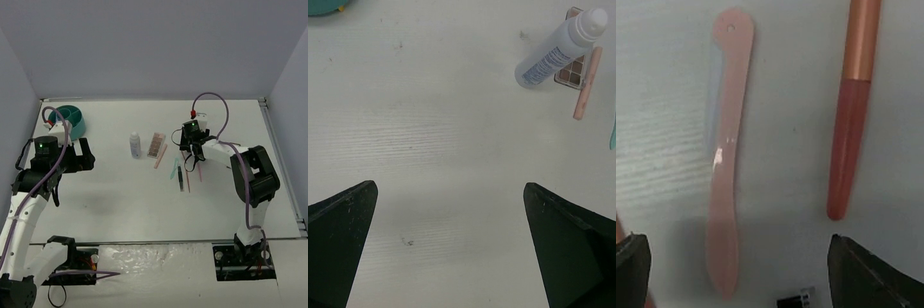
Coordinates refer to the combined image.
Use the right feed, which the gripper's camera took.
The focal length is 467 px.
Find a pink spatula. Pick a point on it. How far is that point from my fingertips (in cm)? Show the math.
Where the fingertips would meet: pixel (737, 246), depth ≈ 14.9 cm
Pink spatula: pixel (727, 154), depth ≈ 17.1 cm
Ahead = object depth − fingertip depth = 17.1 − 14.9 = 2.2 cm
Right of the fingertips ≈ -0.4 cm
Down from the fingertips ≈ -3.1 cm
Straight-line distance = √(ahead² + right² + down²) = √(2.2² + (-0.4)² + (-3.1)²) = 3.8 cm
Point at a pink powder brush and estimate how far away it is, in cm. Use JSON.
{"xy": [859, 53], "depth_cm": 16.4}
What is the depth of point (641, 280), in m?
0.140
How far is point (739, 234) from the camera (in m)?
0.173
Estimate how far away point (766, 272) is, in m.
0.173
